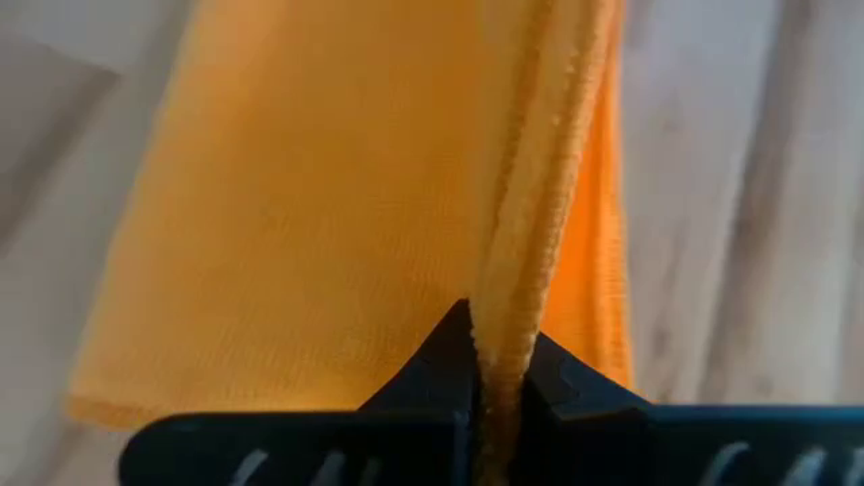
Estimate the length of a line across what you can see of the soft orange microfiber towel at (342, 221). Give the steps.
Actual size ≈ 16.6 cm
Edges: (122, 221), (620, 221)
Apparent size = 620 − 122 = 498 px
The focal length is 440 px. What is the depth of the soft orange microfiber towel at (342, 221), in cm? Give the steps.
Depth = focal length × actual size ÷ apparent size = 440 × 16.6 ÷ 498 = 14.7 cm
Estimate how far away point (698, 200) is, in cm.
16.2
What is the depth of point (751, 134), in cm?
17.1
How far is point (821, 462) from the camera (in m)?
0.035
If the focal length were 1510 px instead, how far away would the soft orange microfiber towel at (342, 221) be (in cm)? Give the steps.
Depth = focal length × actual size ÷ apparent size = 1510 × 16.6 ÷ 498 = 50.3 cm
